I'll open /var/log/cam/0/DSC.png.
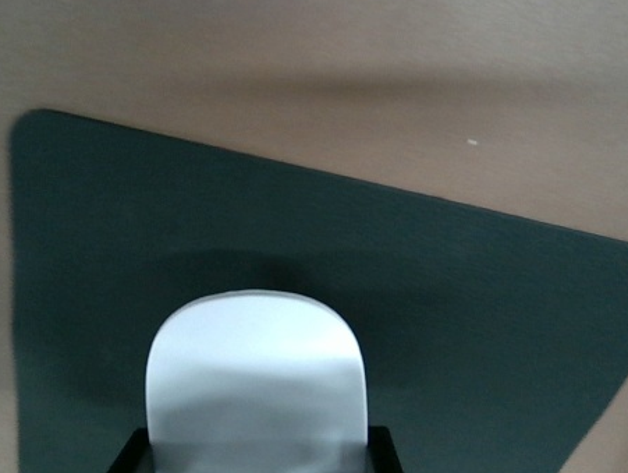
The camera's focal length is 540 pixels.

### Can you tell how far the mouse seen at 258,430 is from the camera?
It's 5.7 inches away.

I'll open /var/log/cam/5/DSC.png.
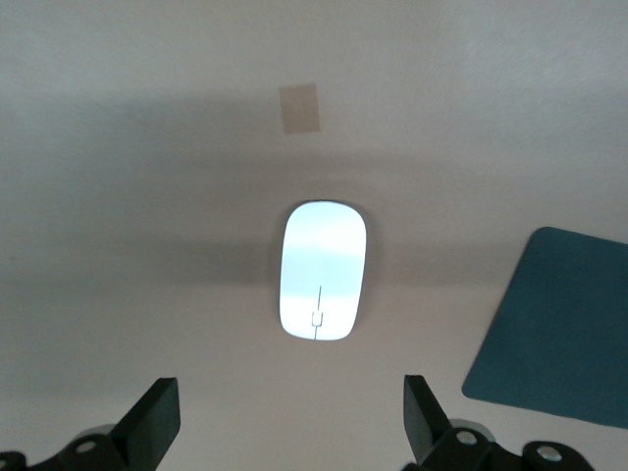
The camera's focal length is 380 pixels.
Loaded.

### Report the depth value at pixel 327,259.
Roughly 10.7 inches from the viewpoint.

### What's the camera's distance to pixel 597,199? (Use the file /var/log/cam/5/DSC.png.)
It's 10.3 inches away.

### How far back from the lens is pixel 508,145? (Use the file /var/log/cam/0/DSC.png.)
About 5.9 inches.

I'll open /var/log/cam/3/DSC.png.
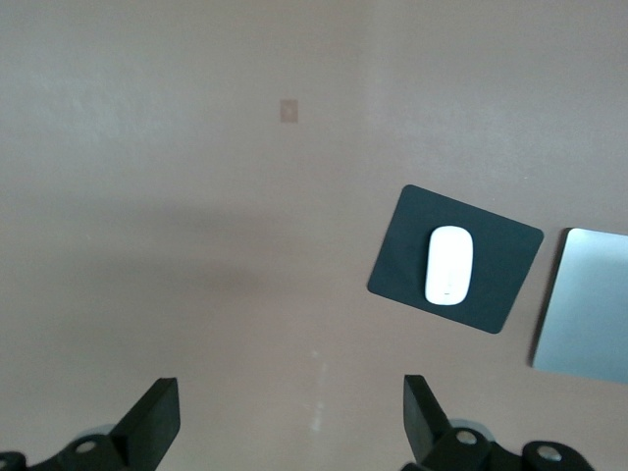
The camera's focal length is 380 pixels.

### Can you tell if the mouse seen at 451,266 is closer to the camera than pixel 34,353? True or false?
True.

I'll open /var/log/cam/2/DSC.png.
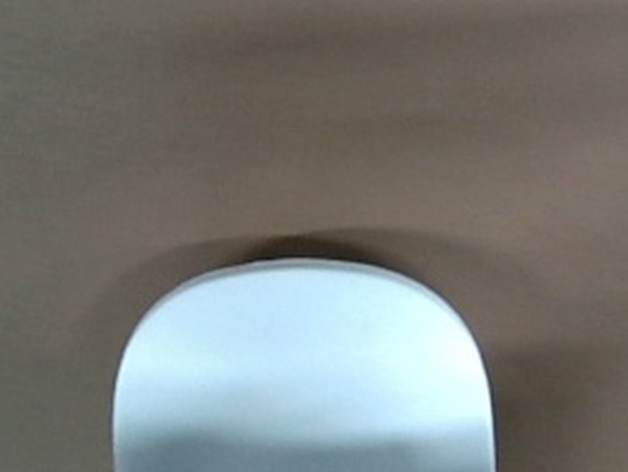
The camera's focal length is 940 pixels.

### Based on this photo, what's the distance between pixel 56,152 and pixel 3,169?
~0.4 inches

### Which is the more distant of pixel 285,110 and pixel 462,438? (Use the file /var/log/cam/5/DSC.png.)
pixel 285,110

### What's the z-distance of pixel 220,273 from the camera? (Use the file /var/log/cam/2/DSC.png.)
Around 5.6 inches.

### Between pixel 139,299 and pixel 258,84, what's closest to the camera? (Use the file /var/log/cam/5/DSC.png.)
Pixel 258,84, it seems.

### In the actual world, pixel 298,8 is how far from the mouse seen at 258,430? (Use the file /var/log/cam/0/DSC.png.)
It comes to 4.3 inches.

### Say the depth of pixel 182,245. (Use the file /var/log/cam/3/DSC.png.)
Its depth is about 21.7 inches.

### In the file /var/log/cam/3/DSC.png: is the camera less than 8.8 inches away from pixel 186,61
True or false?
False.

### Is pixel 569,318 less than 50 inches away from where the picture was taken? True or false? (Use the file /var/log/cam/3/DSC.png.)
True.

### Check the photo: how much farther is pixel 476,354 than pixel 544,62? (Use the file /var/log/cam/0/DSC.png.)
Just about 1.7 inches.

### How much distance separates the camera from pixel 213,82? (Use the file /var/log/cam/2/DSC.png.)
Somewhere near 5.3 inches.

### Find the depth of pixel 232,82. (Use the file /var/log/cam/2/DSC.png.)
Roughly 5.3 inches from the viewpoint.

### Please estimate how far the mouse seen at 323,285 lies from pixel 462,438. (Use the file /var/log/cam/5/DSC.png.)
About 7.1 inches.

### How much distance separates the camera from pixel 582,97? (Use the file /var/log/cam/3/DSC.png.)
The camera is 19.2 inches from pixel 582,97.

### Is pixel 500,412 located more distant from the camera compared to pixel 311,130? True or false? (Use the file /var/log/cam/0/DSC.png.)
True.

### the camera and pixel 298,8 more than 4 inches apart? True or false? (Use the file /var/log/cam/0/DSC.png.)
True.

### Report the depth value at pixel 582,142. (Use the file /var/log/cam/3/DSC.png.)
That's 19.6 inches.

